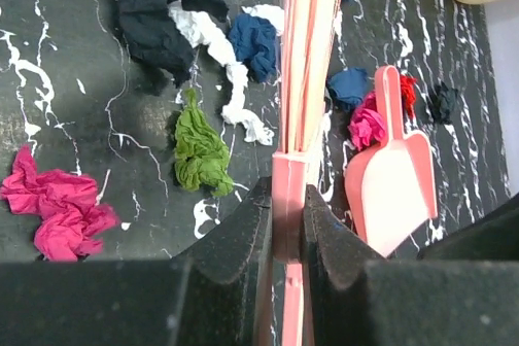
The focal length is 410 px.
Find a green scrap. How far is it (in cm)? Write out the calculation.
Pixel: (201, 150)
Edge pixels: (192, 88), (205, 183)
Size in the image = √((205 − 192)² + (183 − 88)²) = 96 px
Actual size ≈ 7.0 cm
Depth = focal length × actual size / size in the image = 410 × 7.0 / 96 = 29.9 cm
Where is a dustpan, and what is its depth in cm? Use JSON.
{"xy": [388, 178], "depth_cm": 45.8}
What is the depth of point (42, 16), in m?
0.25
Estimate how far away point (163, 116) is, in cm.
29.2
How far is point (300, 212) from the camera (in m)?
0.12
